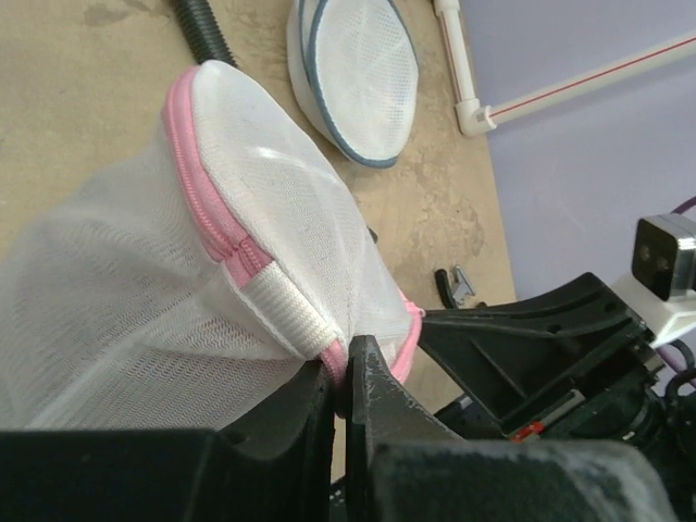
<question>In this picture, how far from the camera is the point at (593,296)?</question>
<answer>The camera is 266 millimeters from the point at (593,296).</answer>
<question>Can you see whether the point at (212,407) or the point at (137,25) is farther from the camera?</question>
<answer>The point at (137,25) sits farther back.</answer>
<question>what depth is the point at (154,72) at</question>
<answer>It's 334 millimeters away.</answer>
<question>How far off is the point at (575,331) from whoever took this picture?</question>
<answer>Close to 248 millimeters.</answer>
